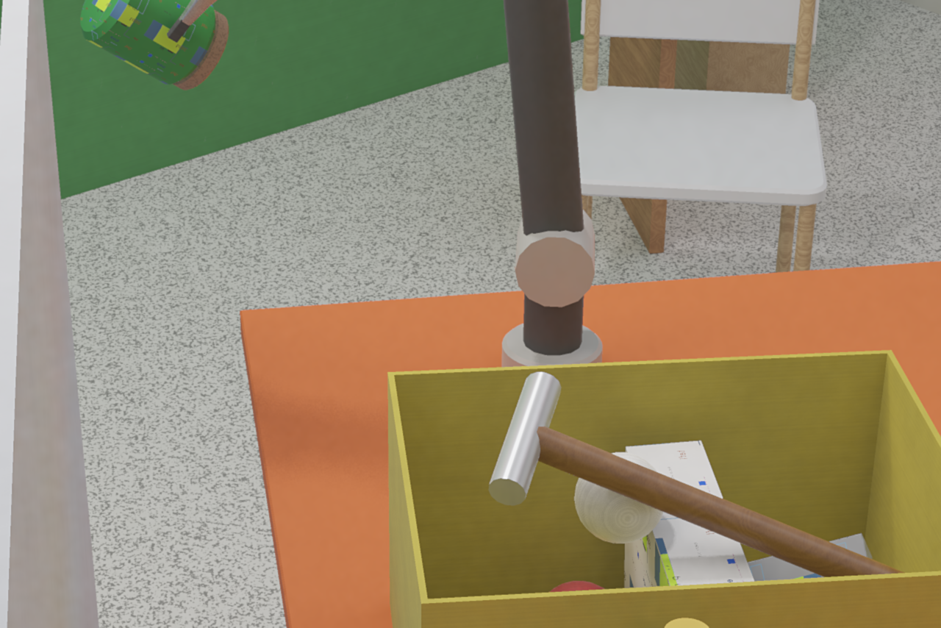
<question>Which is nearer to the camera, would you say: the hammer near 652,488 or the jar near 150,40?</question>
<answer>The hammer.</answer>
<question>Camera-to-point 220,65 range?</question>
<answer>Roughly 4.64 meters.</answer>
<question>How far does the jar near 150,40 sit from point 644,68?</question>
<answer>Roughly 2.44 meters.</answer>
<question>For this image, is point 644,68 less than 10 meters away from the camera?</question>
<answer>Yep.</answer>
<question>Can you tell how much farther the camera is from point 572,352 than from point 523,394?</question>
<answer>Roughly 0.51 meters.</answer>
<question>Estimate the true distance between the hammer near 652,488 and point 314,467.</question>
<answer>Roughly 0.50 meters.</answer>
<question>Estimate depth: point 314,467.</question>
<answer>Roughly 1.92 meters.</answer>
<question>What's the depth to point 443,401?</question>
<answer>Roughly 1.65 meters.</answer>
